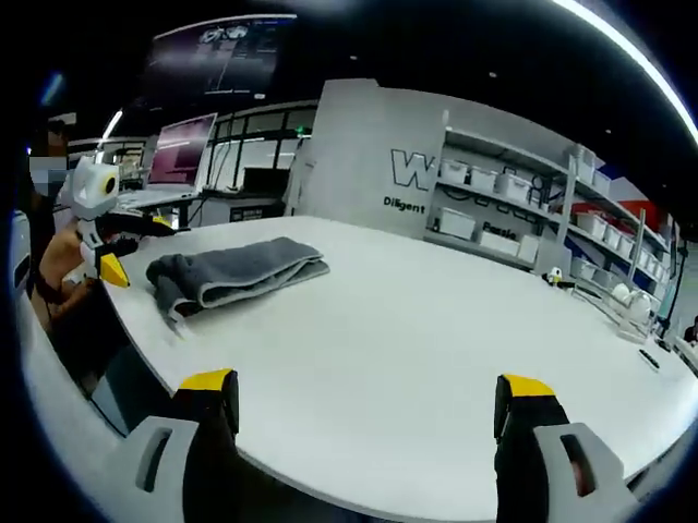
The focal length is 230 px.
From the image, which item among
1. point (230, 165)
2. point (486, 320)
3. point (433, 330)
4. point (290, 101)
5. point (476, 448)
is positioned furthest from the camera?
point (230, 165)

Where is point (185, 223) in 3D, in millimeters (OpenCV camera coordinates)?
(-630, -167, 650)

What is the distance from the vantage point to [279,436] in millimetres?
133

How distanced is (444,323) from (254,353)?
11.46 inches

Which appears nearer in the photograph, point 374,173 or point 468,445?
point 468,445

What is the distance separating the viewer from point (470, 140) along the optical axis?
77.28 inches

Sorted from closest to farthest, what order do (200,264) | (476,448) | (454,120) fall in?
(476,448) < (200,264) < (454,120)

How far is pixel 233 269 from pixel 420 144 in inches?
113.32

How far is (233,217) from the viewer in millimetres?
2186

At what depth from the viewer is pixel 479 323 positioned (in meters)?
0.377

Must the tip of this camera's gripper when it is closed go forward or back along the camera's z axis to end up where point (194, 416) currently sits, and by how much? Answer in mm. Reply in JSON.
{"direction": "back", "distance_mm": 67}

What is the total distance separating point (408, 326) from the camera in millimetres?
335

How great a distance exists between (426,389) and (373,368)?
0.062 meters

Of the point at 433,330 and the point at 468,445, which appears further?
the point at 433,330

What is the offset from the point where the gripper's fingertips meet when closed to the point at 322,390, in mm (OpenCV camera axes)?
(-46, 57, 63)

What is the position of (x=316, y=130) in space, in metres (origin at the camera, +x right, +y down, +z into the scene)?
(-0.584, -1.914, 2.700)

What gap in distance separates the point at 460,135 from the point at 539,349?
2356 millimetres

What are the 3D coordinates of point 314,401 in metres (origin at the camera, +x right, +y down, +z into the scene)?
(-0.039, 0.116, 0.176)

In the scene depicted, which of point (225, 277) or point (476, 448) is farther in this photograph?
point (225, 277)

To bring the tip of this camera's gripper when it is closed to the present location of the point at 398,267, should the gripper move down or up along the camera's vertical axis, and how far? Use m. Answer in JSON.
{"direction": "up", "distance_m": 0.062}

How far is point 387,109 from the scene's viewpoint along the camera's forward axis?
2.482 metres

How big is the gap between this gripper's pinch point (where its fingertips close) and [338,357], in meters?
0.127

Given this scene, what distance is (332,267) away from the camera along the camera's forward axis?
21.01 inches

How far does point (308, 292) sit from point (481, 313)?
1.133 feet

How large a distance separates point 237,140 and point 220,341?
209.17 inches

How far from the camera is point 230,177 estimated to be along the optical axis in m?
4.140

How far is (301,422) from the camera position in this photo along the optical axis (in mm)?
151
